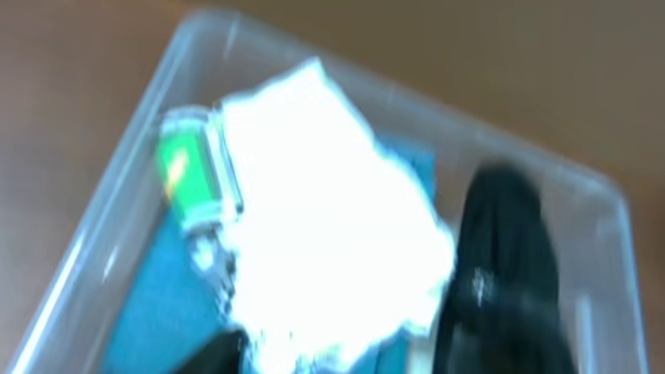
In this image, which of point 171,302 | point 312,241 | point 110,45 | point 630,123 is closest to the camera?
point 171,302

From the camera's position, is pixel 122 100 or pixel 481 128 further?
pixel 481 128

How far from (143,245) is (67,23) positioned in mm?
270

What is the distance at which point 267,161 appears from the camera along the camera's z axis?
31.9cm

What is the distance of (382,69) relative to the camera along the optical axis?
535 millimetres

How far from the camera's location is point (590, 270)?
40.5cm

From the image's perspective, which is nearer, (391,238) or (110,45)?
(391,238)

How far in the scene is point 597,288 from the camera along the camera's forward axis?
394 mm

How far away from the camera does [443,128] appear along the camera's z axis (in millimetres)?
372

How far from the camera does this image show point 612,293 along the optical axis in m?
0.382

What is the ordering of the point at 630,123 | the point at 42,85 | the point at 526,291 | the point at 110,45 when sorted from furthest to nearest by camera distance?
1. the point at 630,123
2. the point at 110,45
3. the point at 42,85
4. the point at 526,291

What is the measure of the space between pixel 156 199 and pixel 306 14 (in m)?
0.266

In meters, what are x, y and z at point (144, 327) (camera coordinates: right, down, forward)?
(-0.099, 0.074, 0.259)

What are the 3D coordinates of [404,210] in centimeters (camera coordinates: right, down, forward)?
(5.1, 1.6, 33.7)

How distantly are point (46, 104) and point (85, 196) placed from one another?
90 mm

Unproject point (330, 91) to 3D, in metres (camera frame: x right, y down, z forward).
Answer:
(-0.001, -0.070, 0.351)

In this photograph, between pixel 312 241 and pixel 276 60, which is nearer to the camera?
pixel 312 241

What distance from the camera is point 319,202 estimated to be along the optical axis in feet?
1.057

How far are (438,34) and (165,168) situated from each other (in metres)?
0.311

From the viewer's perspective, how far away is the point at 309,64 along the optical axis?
1.153 feet

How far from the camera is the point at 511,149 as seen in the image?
1.261 feet

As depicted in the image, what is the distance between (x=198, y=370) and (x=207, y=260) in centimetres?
21.5

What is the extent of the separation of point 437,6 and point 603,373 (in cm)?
34.2
